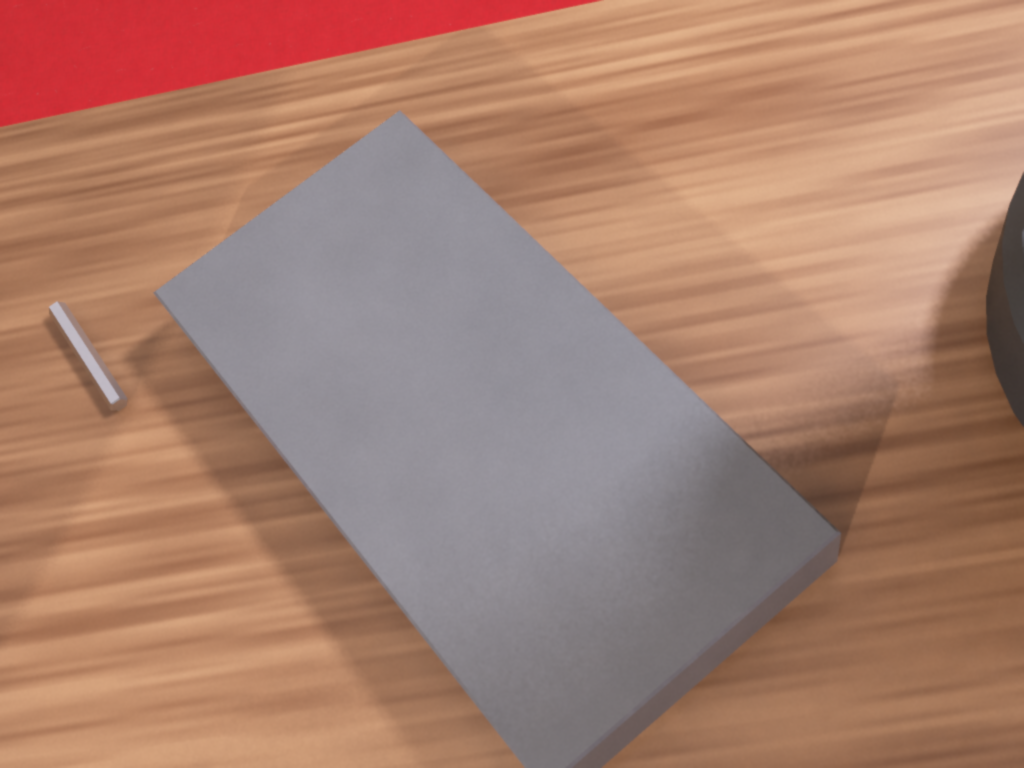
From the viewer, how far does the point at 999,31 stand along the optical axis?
379 millimetres

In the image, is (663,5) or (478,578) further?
(663,5)

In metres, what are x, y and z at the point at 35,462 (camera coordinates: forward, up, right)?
(0.371, -0.023, -0.141)

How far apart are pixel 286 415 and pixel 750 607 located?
13.2 cm

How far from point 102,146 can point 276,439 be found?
0.151 m

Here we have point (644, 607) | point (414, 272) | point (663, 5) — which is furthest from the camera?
point (663, 5)

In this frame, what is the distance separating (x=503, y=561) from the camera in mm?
307

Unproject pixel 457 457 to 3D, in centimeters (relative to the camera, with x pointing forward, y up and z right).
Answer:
(32.2, -1.9, -1.4)

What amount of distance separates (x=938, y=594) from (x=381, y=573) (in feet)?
0.449

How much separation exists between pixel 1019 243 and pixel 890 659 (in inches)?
4.18

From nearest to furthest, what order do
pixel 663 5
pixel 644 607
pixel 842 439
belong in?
pixel 644 607 < pixel 842 439 < pixel 663 5

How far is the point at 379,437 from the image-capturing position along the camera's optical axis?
0.329 metres

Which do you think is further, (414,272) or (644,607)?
(414,272)

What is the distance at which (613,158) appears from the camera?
38.3cm

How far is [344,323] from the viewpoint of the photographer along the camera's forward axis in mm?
347

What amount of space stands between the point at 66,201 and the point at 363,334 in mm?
137

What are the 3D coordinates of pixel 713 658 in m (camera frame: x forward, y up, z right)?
(0.299, -0.065, 0.048)

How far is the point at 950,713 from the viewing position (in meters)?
0.293

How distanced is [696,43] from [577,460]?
15.7 centimetres

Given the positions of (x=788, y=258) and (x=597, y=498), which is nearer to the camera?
(x=597, y=498)

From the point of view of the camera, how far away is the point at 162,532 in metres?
0.353

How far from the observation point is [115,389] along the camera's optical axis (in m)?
0.372

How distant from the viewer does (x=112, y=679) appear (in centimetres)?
33.5
